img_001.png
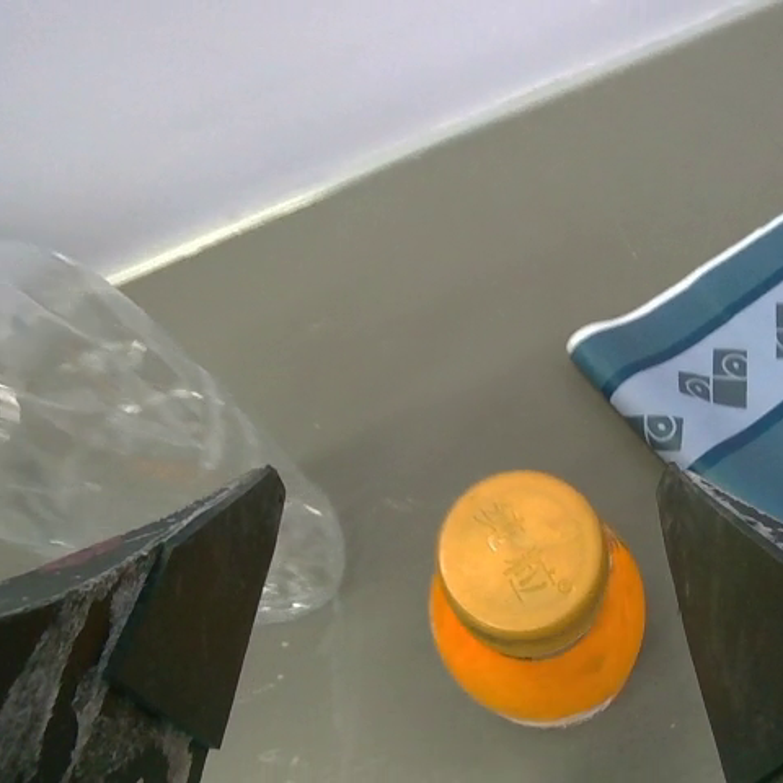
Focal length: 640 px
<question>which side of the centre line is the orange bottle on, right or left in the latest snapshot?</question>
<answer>right</answer>
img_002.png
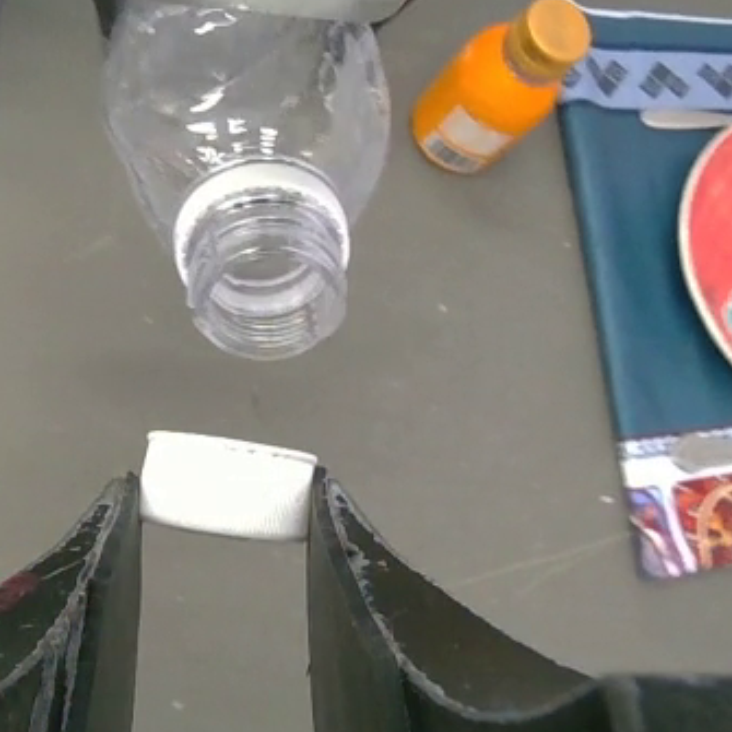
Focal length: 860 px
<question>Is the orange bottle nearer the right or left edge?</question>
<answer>right</answer>
